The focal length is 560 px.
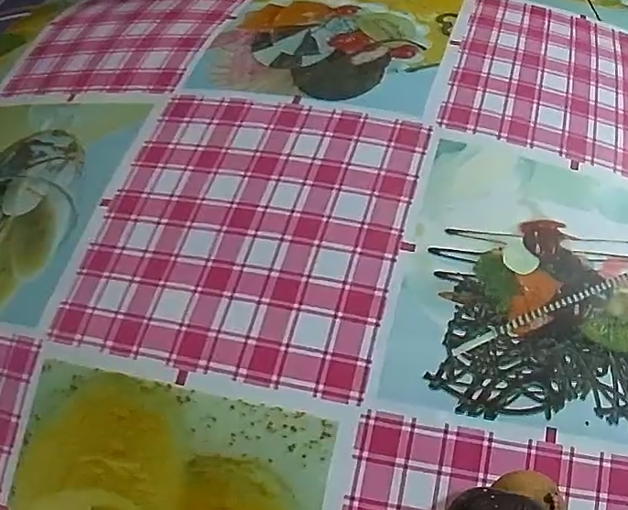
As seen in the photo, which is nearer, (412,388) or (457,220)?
(412,388)

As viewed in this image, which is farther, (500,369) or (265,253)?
(265,253)

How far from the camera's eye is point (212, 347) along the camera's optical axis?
185 millimetres

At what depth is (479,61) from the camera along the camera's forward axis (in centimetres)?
25.3

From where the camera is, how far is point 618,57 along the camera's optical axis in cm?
25.8

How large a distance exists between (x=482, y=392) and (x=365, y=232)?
7.2 centimetres

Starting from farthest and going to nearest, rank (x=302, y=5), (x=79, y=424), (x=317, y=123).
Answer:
(x=302, y=5), (x=317, y=123), (x=79, y=424)

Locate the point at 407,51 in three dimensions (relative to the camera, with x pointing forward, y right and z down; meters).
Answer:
(0.259, 0.038, -0.099)

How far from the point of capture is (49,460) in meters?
0.170

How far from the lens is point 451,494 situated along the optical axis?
0.152 m

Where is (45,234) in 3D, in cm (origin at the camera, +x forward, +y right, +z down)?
(22.1, -11.5, -1.5)

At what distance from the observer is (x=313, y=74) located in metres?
0.252

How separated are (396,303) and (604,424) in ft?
0.265

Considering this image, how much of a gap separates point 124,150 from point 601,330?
0.209 metres

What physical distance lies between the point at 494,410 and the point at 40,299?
0.571 feet

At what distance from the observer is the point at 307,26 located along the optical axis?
0.902 ft

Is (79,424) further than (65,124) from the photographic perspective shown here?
No

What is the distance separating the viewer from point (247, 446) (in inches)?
6.54

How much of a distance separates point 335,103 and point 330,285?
3.55 inches

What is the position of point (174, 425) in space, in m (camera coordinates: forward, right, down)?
(0.172, -0.047, 0.051)

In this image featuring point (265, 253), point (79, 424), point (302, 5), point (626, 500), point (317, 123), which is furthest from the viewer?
point (302, 5)

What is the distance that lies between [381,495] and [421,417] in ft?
0.091

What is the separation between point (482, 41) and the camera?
10.33 inches
